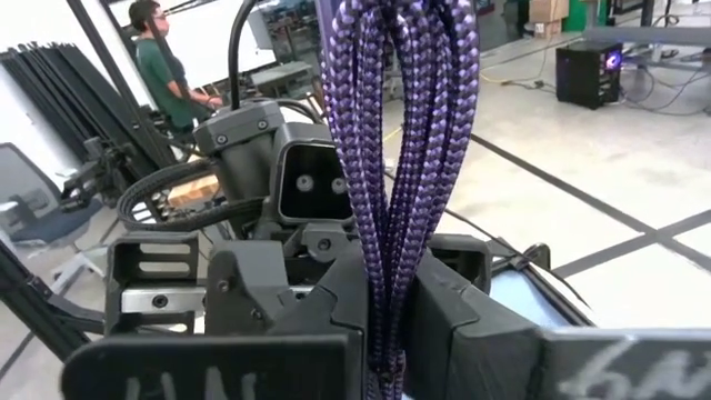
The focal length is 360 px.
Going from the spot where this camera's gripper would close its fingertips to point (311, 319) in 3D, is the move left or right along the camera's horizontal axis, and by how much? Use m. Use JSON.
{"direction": "left", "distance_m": 0.018}

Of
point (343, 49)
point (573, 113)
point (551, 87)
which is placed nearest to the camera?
point (343, 49)

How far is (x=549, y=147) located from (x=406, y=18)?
9.702 feet

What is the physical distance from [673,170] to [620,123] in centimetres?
74.1

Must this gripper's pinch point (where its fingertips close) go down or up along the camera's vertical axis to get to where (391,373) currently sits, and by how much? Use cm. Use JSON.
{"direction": "down", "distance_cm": 2.7}

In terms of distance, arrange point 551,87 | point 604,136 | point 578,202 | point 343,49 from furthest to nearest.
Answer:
point 551,87 → point 604,136 → point 578,202 → point 343,49

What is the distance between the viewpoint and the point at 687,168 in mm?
2031

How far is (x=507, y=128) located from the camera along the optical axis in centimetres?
310.9

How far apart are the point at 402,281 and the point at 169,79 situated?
10.065 feet

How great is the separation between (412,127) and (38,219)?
3.53 metres

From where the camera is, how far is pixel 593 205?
6.462 ft

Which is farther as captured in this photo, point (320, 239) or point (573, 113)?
point (573, 113)

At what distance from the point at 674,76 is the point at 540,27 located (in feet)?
9.31

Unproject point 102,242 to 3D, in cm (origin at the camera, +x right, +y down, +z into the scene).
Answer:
(-224.5, 38.4, 320.5)

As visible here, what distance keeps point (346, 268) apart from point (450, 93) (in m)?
0.04

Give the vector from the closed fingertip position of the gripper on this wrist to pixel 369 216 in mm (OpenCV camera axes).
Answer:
(-7, -15, -32)

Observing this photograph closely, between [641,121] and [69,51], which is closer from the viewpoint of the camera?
[641,121]

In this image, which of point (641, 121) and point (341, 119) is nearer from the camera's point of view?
point (341, 119)

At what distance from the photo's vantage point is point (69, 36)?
3892mm

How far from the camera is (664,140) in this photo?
2.32 metres

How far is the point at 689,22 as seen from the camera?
9.208 feet

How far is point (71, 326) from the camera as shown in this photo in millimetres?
520

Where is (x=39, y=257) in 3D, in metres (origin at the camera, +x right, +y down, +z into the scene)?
(-2.708, 0.494, 3.084)

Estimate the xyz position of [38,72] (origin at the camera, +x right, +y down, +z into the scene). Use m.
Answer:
(-3.169, -1.272, 3.598)

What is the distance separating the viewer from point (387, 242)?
0.08m

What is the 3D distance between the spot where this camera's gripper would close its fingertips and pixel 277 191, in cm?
9.2

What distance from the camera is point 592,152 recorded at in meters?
2.42
